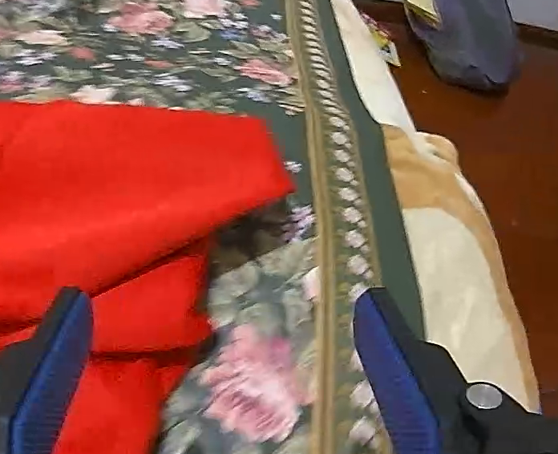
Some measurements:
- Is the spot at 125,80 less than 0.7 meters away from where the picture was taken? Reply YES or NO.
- YES
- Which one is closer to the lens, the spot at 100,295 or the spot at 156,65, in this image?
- The spot at 100,295
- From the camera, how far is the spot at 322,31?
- 0.500 meters
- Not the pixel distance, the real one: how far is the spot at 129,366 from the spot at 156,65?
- 0.256 meters
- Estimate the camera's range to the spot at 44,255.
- 0.209 meters
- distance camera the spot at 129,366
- 0.210 meters
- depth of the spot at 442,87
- 1.320 meters
